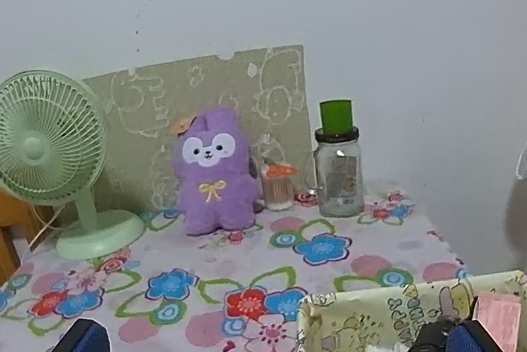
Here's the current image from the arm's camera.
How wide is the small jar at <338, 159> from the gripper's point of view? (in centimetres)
7.5 cm.

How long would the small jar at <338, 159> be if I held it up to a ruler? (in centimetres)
18.9 cm.

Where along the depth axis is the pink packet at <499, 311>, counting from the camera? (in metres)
0.259 m.

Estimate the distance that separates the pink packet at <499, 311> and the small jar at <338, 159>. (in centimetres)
42.4 cm.

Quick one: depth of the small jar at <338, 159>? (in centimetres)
65.2 cm.

